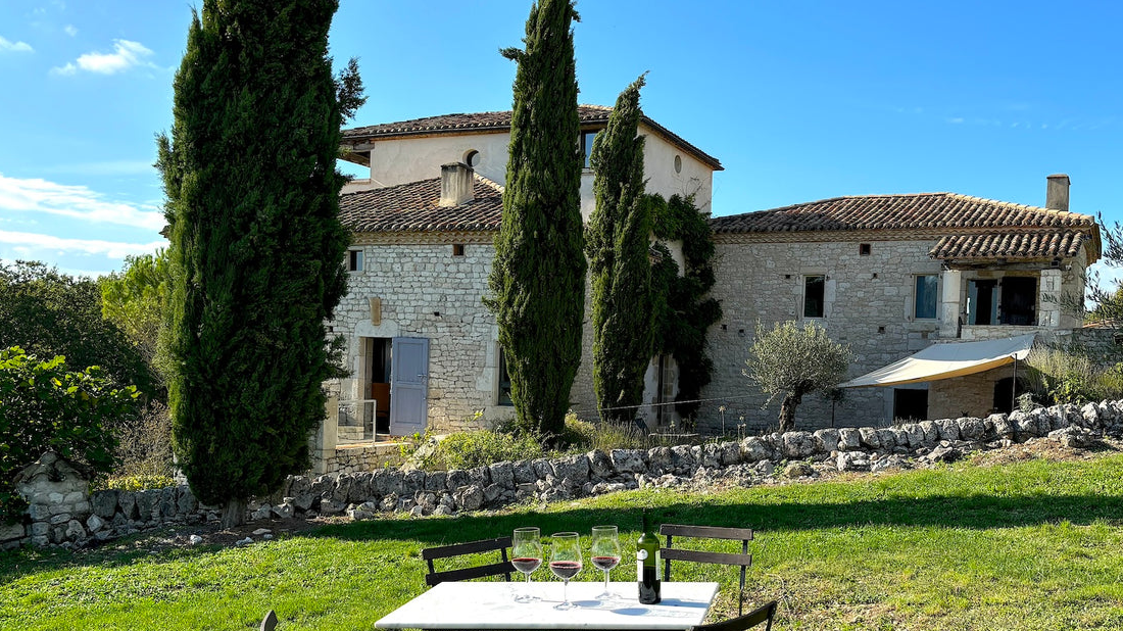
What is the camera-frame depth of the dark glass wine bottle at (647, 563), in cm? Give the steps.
Opposite edges: (644, 511), (644, 604)
Actual span across the line of sight ≈ 38.2 cm
Span in pixels = 604 - 511 = 93 px
Focal length ≈ 930 px
Distance = focal length · actual span / span in pixels = 930 · 38.2 / 93 = 382.0 cm
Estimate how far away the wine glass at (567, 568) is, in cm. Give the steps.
Opposite edges: (563, 532), (567, 607)
Actual span across the line of sight ≈ 32.5 cm
Span in pixels = √((567 - 563)² + (607 - 532)²) = 75 px
Distance = focal length · actual span / span in pixels = 930 · 32.5 / 75 = 403.0 cm
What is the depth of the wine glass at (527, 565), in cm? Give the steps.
Opposite edges: (526, 527), (526, 600)
Actual span across the line of sight ≈ 32.6 cm
Span in pixels = 600 - 527 = 73 px
Distance = focal length · actual span / span in pixels = 930 · 32.6 / 73 = 415.3 cm
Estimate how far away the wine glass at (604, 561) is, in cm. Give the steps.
Opposite edges: (605, 526), (605, 595)
Actual span across the line of sight ≈ 30.5 cm
Span in pixels = 595 - 526 = 69 px
Distance = focal length · actual span / span in pixels = 930 · 30.5 / 69 = 411.1 cm
